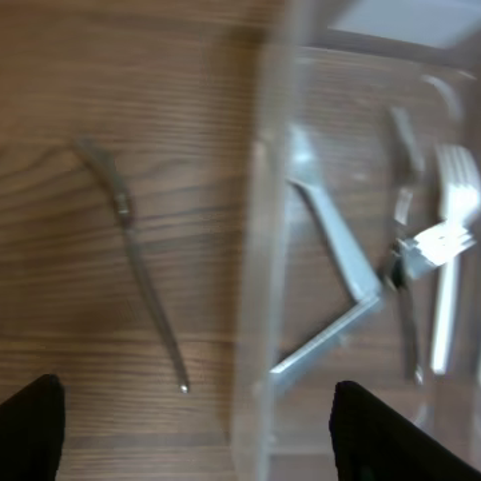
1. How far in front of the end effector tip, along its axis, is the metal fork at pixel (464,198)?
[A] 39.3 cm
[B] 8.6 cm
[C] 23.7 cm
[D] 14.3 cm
[C]
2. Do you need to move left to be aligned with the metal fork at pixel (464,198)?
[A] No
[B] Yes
[A]
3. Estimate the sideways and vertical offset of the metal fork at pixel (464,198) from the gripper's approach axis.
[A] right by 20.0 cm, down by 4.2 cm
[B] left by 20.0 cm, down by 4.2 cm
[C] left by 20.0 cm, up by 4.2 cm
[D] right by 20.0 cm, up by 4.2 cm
[A]
